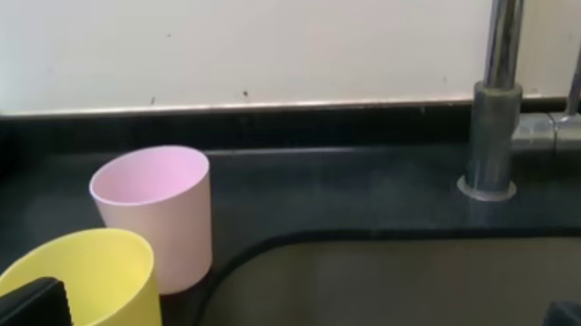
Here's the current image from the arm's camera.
sideways offset of the pink cup from fingertips: left: 9 centimetres
sideways offset of the faucet from fingertips: right: 15 centimetres
tool tip to the faucet along axis: 29 centimetres
camera depth of the pink cup: 29 centimetres
